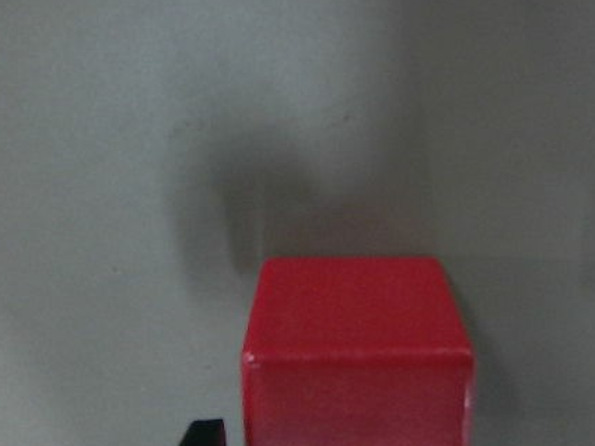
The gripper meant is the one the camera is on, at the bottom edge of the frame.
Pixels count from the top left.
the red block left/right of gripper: Left
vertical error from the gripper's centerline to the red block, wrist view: Up by 26 mm
